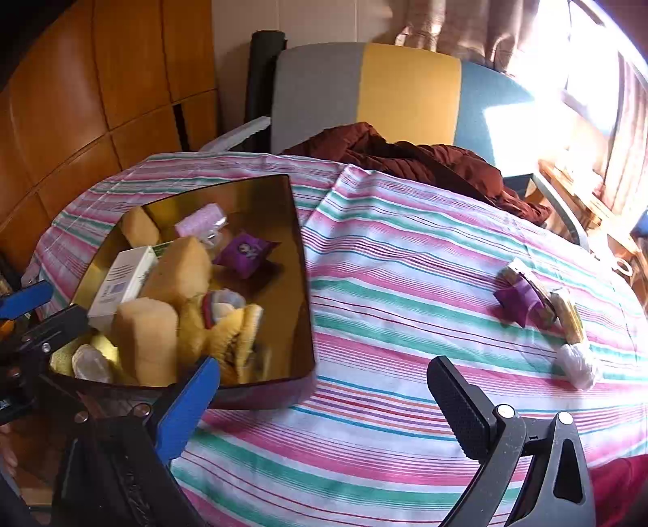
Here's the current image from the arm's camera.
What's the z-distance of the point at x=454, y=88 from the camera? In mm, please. 605mm.
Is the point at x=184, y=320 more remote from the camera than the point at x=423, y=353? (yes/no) No.
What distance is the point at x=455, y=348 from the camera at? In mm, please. 207mm.
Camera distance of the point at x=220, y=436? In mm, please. 153mm.
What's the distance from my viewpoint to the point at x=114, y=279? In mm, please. 187mm.
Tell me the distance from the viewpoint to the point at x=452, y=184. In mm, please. 463mm.
